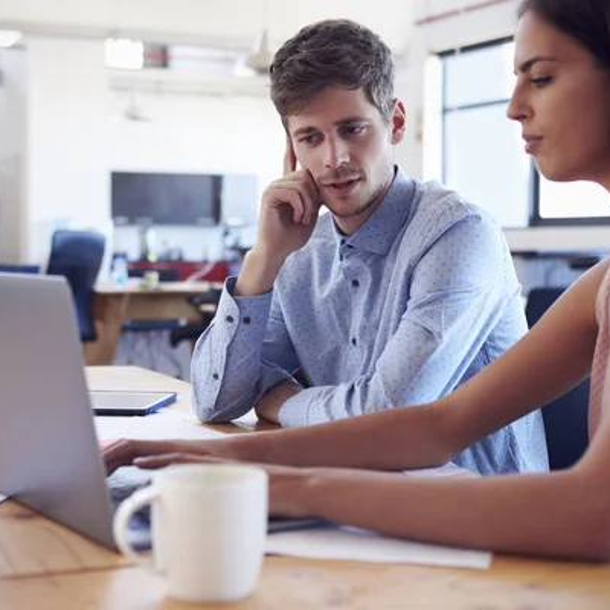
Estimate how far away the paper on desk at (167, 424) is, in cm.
152.8
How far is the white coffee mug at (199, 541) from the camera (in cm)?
70.8
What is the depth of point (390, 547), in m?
0.850
